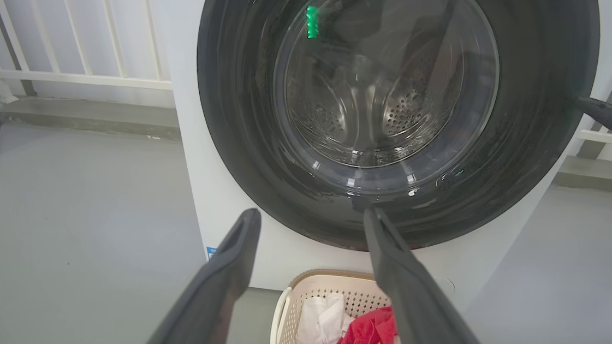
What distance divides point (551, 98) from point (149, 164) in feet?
4.203

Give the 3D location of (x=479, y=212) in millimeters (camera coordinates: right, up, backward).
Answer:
(283, -66, -415)

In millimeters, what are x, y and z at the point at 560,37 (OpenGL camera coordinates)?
(297, 158, -295)

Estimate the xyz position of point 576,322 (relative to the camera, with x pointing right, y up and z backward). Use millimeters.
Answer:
(748, -412, -639)

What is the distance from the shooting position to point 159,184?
1019 mm

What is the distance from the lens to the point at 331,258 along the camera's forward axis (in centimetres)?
58.6

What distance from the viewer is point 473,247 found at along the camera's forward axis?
0.515 metres

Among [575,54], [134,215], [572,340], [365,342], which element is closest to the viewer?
[575,54]

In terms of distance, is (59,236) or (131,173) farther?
(131,173)

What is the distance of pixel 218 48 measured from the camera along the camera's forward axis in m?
0.375

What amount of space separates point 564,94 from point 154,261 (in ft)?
2.979

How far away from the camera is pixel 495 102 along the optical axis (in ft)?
1.194

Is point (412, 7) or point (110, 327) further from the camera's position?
point (110, 327)

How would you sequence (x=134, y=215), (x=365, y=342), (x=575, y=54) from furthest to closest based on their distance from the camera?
(x=134, y=215), (x=365, y=342), (x=575, y=54)

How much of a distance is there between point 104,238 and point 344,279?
2.332 feet

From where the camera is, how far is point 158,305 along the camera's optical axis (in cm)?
60.3

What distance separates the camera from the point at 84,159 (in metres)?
1.127

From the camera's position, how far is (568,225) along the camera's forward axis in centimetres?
102.2

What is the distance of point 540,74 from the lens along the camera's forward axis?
1.054ft

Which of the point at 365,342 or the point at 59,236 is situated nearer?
the point at 365,342

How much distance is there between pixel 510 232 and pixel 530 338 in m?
0.369

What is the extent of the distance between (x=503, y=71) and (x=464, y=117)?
0.079 metres

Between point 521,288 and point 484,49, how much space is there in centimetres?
76.0
